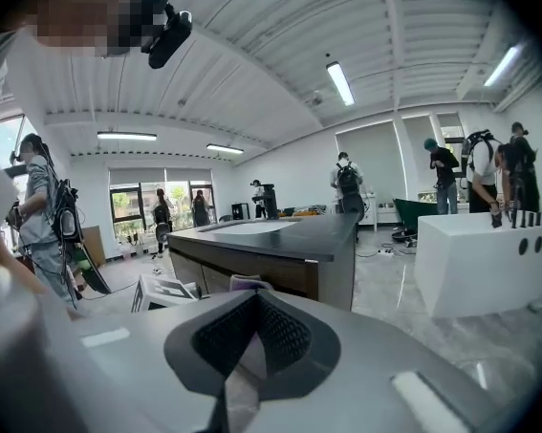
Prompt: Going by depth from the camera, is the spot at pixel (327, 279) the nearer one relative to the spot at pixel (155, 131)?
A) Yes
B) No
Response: A) Yes

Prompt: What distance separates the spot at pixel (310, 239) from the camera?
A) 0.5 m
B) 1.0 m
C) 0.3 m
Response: C) 0.3 m

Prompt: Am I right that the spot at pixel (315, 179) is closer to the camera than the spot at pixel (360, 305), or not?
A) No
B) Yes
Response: A) No

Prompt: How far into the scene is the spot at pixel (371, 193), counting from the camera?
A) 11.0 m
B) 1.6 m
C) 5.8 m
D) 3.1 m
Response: D) 3.1 m

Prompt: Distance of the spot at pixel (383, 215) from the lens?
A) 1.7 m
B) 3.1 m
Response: B) 3.1 m

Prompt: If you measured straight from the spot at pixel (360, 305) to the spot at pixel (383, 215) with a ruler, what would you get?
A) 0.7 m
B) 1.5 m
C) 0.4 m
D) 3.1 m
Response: D) 3.1 m

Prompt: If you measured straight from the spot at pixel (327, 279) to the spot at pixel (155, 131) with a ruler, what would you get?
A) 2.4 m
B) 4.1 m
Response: B) 4.1 m

